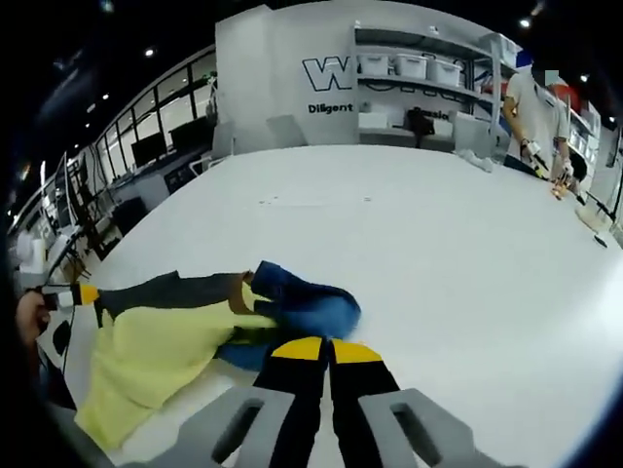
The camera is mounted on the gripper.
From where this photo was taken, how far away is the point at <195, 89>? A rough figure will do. Around 219 cm
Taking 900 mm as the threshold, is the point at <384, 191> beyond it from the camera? No
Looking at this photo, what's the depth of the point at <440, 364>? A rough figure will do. Around 15 cm
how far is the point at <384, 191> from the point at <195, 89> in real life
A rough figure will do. Around 380 cm
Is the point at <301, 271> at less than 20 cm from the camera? No
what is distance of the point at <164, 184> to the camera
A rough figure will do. Around 154 cm
